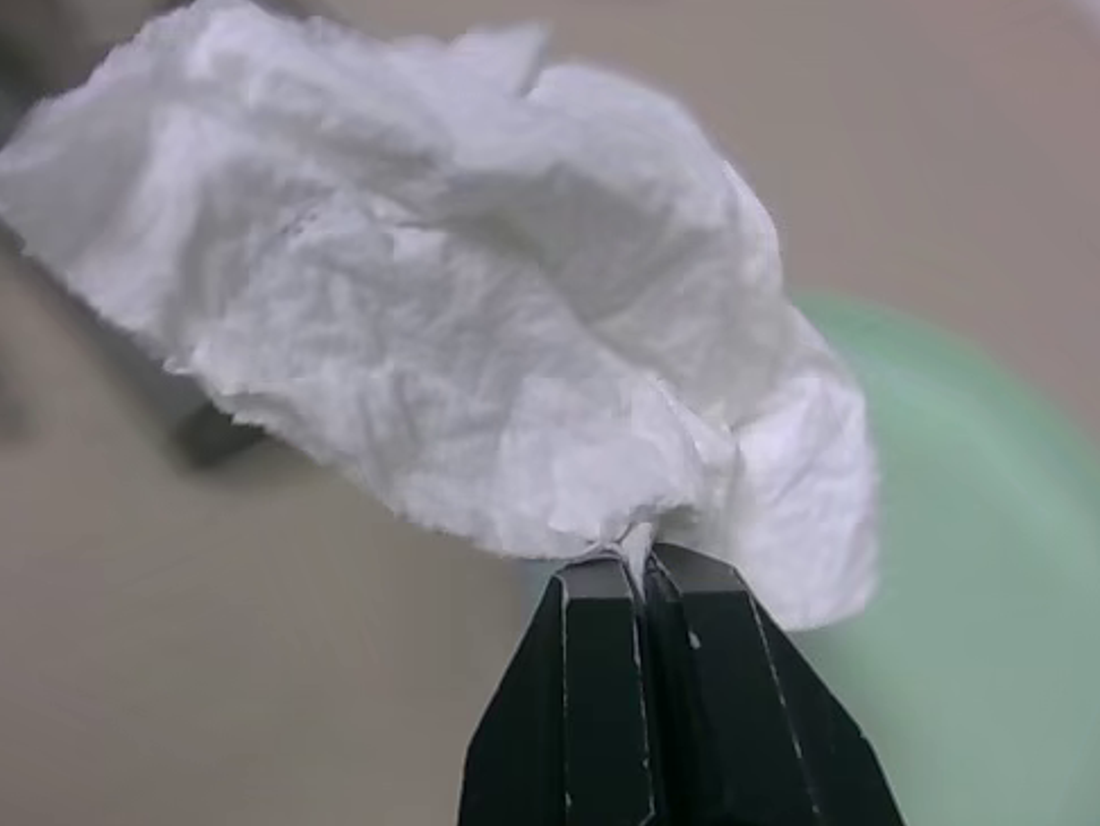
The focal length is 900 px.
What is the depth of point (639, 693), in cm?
7.0
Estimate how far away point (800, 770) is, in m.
0.065
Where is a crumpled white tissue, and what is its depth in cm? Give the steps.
Location: (474, 284)
Edge pixels: (364, 486), (607, 72)
Size in pixels = √((607 − 364)² + (486 − 72)²) = 480 px
True size ≈ 6.0 cm
Distance = focal length × true size ÷ size in pixels = 900 × 6.0 ÷ 480 = 11.2 cm
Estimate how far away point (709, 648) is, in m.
0.074
